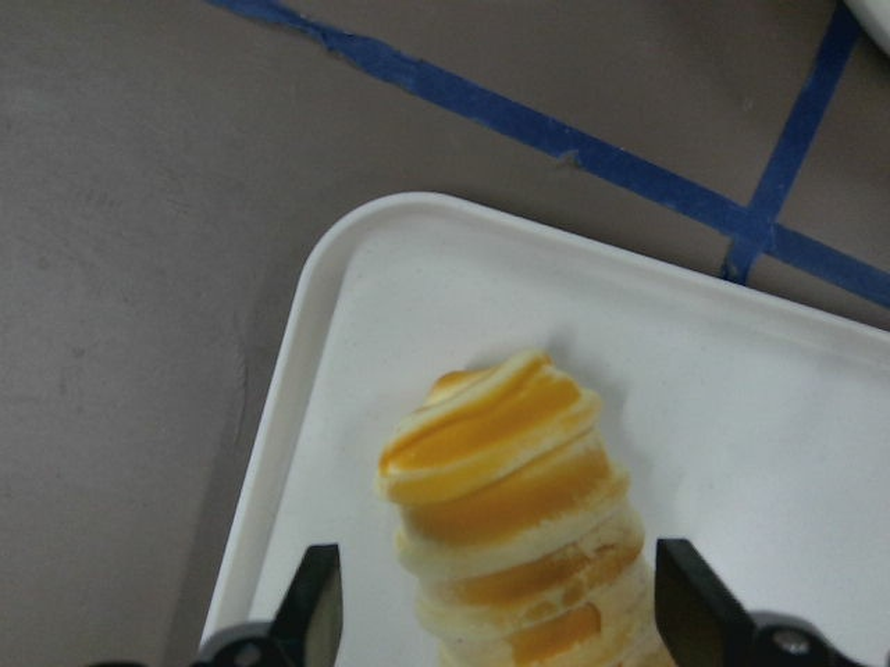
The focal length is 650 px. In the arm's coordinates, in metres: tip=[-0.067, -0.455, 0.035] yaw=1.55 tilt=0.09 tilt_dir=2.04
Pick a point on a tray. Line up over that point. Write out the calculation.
Tray: pixel (746, 413)
Going straight down, the gripper lands at: (495, 566)
Error right in the image ≈ 0.085 m
Error up in the image ≈ 0.028 m
Image right, in the arm's axes = (cos(yaw), sin(yaw)) = (cos(1.55), sin(1.55)) = (0.021, 1.000)
Image up, in the arm's axes = (-sin(yaw), cos(yaw)) = (-1.000, 0.021)
Move = error right * image right + error up * image up = 0.085 * (0.021, 1.000) + 0.028 * (-1.000, 0.021) = (-0.026, 0.086) m
New position = tip + move = (-0.067, -0.455) + (-0.026, 0.086) = (-0.093, -0.369) m
Distance to move = sqrt((-0.026)^2 + 0.086^2) = 0.090 m
Lined up before the move (within 0.02 m)? 0.090 >= 0.02, so no
